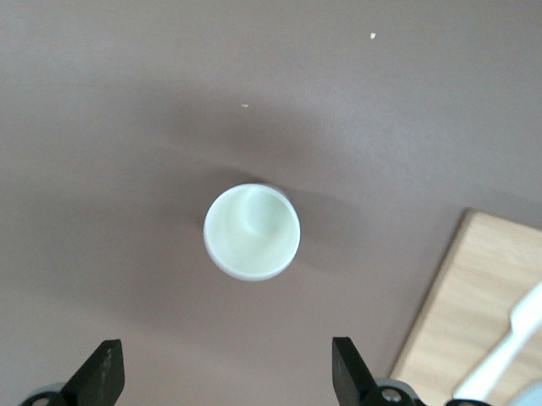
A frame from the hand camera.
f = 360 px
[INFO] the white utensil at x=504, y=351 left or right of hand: Right.
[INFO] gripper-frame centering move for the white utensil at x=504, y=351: Right by 25 centimeters, down by 9 centimeters.
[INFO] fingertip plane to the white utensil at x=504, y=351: 16 centimeters.
